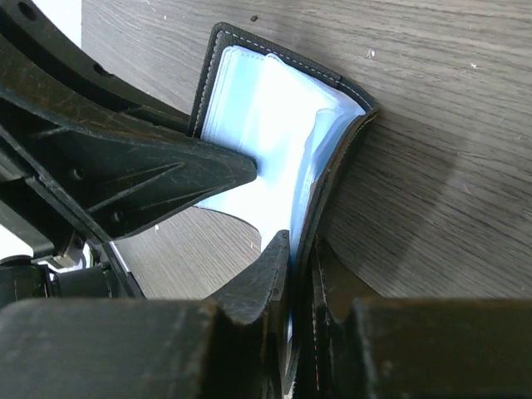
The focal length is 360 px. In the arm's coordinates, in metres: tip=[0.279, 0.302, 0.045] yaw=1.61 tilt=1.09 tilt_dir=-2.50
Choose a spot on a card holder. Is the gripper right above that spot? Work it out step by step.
Card holder: pixel (278, 105)
Spot straight below the gripper: (349, 233)
Gap right in the image ≈ -0.013 m
Gap up in the image ≈ 0.058 m
Image right, in the arm's axes = (cos(yaw), sin(yaw)) = (cos(1.61), sin(1.61)) = (-0.039, 0.999)
Image up, in the arm's axes = (-sin(yaw), cos(yaw)) = (-0.999, -0.039)
Move = gap right · image right + gap up · image up = -0.013 · (-0.039, 0.999) + 0.058 · (-0.999, -0.039) = (-0.057, -0.015) m
Target = tip + move = (0.279, 0.302) + (-0.057, -0.015) = (0.222, 0.287) m
Distance to move = √((-0.057)² + (-0.015)²) = 0.059 m
Lined up (within 0.02 m)? 0.059 ≥ 0.02, so no
